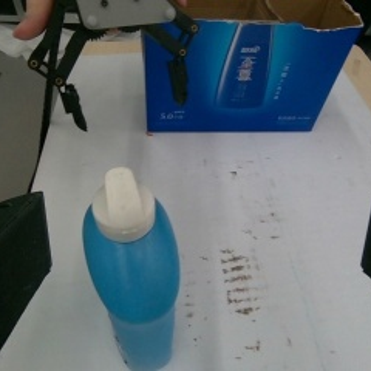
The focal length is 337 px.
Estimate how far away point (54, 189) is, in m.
0.42
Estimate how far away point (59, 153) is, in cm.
45.4
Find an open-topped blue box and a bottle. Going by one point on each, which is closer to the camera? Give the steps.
Open-topped blue box: at (249, 73), depth ≈ 41.6 cm
Bottle: at (133, 278), depth ≈ 17.8 cm
Comparison: 17.8 < 41.6
Closer: bottle
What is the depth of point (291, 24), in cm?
36.9
